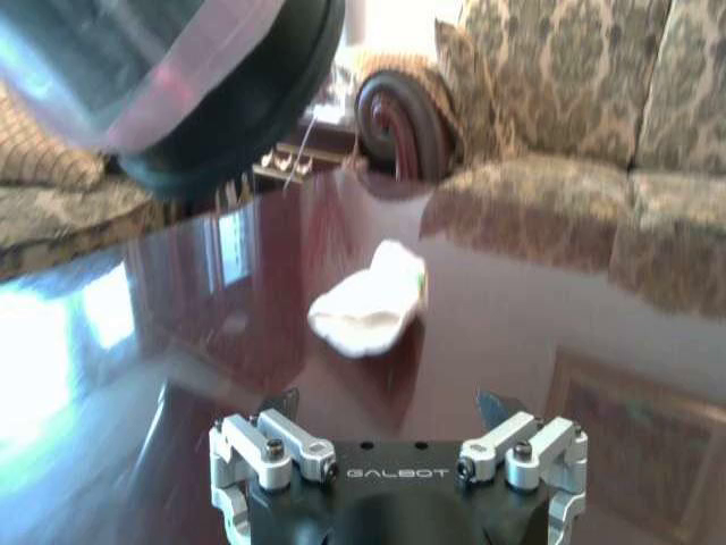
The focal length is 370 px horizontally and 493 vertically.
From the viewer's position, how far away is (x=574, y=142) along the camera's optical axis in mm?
1408

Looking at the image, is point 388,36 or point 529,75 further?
point 388,36

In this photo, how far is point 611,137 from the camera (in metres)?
1.356

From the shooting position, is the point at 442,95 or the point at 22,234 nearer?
the point at 22,234

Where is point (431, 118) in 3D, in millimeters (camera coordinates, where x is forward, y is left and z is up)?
(1164, -210, 378)

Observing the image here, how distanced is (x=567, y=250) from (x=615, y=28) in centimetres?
123.0

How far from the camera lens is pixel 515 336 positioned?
326 mm

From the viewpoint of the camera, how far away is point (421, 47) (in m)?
1.968

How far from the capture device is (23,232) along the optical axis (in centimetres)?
63.6

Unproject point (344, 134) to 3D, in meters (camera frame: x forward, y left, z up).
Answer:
(1.410, 0.080, 0.412)

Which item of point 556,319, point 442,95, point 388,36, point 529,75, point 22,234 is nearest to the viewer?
point 556,319

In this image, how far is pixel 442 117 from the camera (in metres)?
1.179

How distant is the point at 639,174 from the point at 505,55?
2.009 feet

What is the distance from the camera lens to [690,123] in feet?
4.081

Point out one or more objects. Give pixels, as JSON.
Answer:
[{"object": "wad", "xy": [369, 300]}]

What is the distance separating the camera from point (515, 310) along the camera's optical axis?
36.5 cm

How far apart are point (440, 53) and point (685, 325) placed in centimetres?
105.1

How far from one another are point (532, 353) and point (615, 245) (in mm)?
334
